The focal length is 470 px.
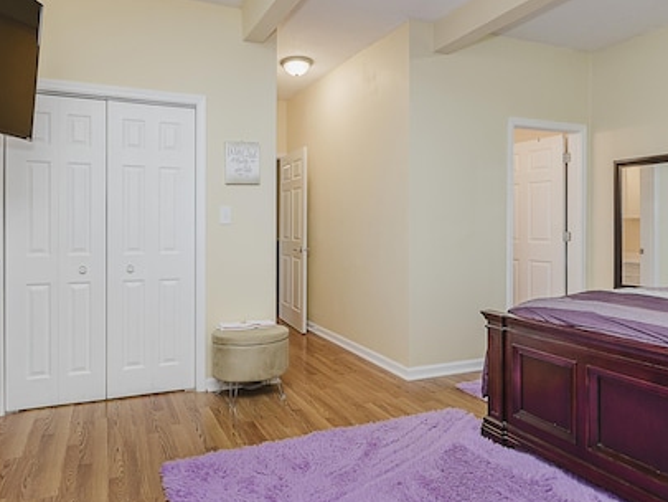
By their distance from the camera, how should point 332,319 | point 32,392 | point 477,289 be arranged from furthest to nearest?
point 332,319
point 477,289
point 32,392

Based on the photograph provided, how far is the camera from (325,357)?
13.9ft

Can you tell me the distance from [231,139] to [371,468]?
2194 millimetres

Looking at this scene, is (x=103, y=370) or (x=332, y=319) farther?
(x=332, y=319)

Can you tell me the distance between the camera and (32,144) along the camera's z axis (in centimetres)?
260

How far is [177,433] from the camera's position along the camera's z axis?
8.39 feet

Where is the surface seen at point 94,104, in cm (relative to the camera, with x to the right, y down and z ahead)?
(-155, -95, 276)

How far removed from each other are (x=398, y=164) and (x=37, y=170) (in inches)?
103

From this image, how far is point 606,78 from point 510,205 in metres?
1.57

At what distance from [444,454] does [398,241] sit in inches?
67.4

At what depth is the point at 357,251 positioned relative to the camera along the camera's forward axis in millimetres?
4410

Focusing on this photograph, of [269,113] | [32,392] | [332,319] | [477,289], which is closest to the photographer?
[32,392]

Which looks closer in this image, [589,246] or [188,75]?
[188,75]

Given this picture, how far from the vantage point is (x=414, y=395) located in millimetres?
3371

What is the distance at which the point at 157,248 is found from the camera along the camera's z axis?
305cm

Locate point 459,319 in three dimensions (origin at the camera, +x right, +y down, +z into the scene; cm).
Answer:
(96, 53, 397)

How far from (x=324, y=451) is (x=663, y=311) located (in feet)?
5.46

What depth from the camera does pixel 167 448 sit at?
7.83 ft

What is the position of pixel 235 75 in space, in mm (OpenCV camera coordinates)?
(-713, -1260, 3181)

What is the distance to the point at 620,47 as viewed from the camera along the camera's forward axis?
438 cm

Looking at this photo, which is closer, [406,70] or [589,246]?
[406,70]

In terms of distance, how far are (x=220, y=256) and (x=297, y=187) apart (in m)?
2.15

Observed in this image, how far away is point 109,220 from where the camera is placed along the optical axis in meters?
2.87
